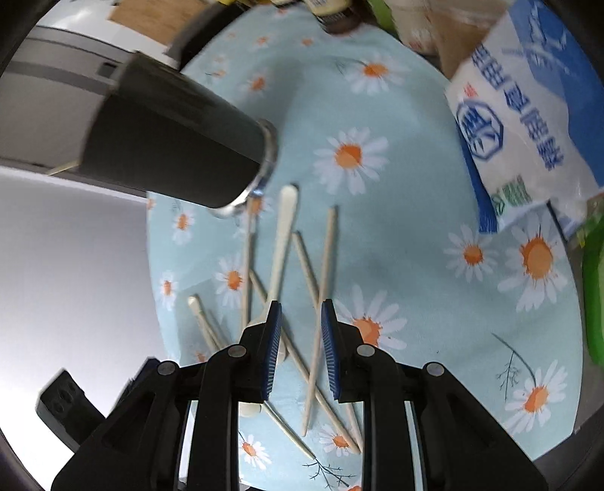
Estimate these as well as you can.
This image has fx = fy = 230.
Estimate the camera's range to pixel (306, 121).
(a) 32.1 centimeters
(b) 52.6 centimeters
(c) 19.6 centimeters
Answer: (c)
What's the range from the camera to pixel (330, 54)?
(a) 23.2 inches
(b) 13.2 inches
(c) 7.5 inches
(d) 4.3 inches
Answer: (c)
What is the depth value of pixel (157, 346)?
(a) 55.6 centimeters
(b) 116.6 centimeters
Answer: (b)
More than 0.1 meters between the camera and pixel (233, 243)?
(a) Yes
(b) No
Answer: (a)
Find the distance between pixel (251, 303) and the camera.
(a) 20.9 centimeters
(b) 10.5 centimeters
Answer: (a)
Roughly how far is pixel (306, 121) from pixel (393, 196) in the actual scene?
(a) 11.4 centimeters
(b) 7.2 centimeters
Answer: (a)
